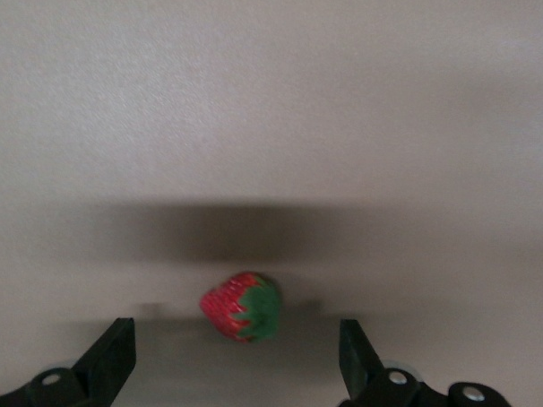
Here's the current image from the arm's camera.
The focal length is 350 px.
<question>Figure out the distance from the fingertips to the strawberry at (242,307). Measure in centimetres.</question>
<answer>1.0 cm.</answer>
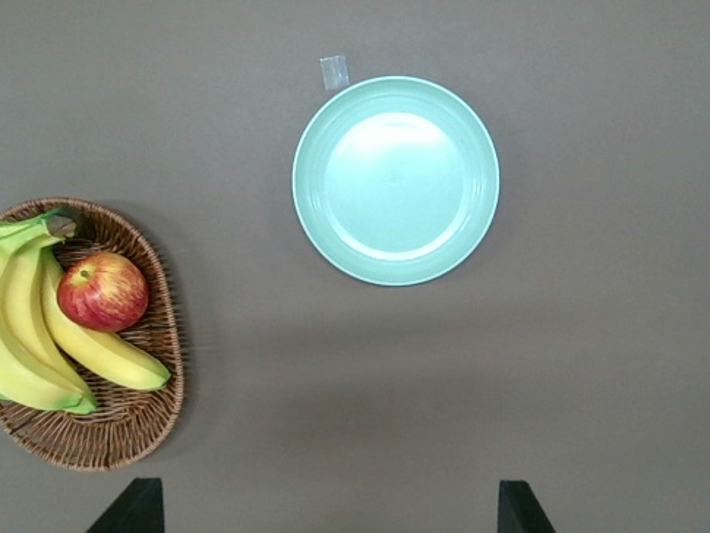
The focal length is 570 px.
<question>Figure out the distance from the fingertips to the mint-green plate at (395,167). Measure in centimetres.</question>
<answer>43.3 cm.</answer>
